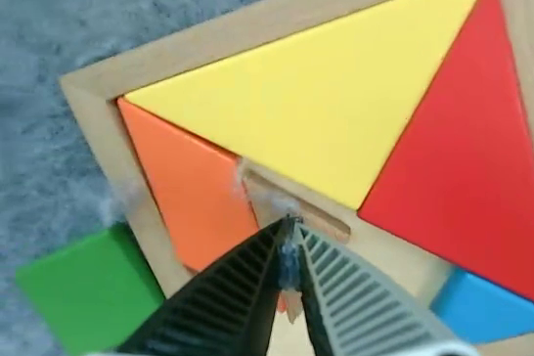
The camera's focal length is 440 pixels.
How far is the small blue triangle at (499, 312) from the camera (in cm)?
13.1
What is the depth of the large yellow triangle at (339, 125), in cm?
10.9
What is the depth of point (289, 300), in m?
0.130
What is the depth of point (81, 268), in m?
0.126
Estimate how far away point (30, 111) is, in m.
0.123
